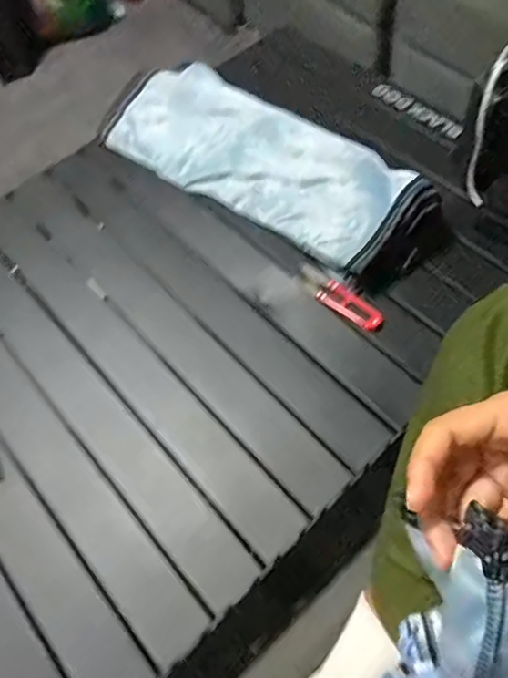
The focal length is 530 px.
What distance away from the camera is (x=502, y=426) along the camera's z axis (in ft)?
0.813

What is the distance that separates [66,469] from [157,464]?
0.090 m

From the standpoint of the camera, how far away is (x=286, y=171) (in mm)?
675

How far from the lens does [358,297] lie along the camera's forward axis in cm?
58.9

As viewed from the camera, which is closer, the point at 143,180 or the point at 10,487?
the point at 10,487

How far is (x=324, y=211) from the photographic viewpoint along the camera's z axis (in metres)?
0.618

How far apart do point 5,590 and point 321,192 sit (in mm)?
530

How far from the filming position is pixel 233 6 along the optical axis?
1.502m

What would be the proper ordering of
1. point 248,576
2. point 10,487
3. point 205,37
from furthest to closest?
1. point 205,37
2. point 10,487
3. point 248,576

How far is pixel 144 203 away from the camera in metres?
0.705

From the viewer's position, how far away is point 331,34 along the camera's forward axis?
1282mm

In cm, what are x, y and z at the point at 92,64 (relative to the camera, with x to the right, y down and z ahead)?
(-50.4, -85.8, 165.7)

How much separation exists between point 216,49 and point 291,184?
1180 millimetres

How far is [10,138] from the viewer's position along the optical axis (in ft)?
5.830

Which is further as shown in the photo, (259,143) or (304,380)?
(259,143)

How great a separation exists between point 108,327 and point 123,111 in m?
0.358

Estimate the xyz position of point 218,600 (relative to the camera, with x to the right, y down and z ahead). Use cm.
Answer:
(-3.0, 22.7, 46.8)

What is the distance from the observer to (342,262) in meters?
0.577

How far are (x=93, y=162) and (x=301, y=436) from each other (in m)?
0.490

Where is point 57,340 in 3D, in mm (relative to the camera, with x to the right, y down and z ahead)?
(-221, 1, 608)

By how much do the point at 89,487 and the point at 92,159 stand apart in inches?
18.21

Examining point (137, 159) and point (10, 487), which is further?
point (137, 159)

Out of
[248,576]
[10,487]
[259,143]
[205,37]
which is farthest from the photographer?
[205,37]
